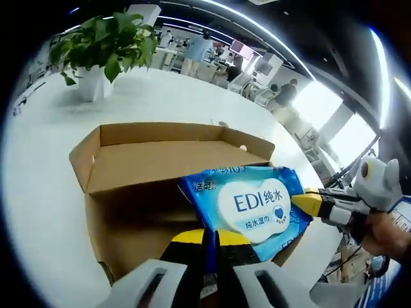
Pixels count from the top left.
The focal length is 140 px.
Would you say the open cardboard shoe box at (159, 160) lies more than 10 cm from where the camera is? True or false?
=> True
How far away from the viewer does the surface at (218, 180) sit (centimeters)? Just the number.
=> 13.3
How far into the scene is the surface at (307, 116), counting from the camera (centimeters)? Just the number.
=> 336.9
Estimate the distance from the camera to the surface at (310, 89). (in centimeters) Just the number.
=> 310.8
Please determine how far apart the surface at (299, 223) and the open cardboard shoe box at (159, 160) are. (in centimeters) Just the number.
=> 20.8
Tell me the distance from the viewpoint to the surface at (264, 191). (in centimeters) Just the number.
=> 15.1
